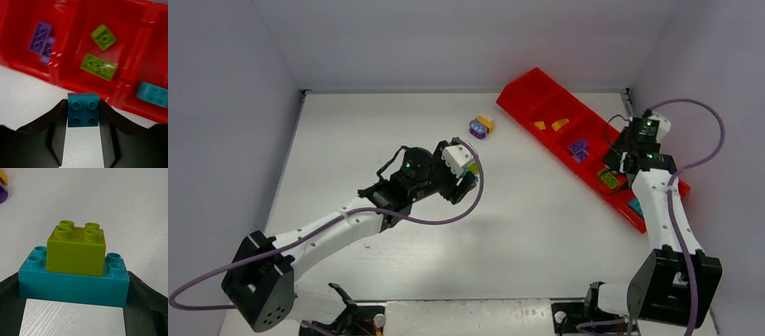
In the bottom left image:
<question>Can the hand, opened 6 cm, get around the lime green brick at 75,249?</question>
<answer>Yep</answer>
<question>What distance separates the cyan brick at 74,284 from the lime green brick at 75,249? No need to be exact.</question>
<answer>Around 2 cm</answer>
